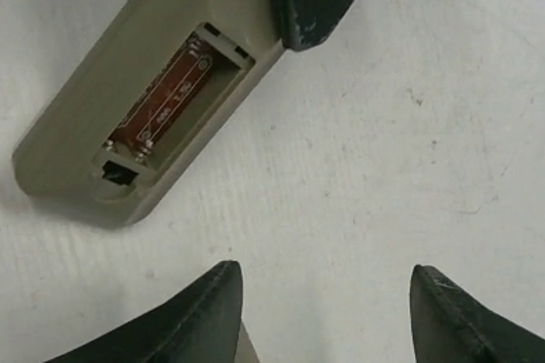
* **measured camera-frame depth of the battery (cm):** 16.5
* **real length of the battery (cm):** 4.1
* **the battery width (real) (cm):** 1.3
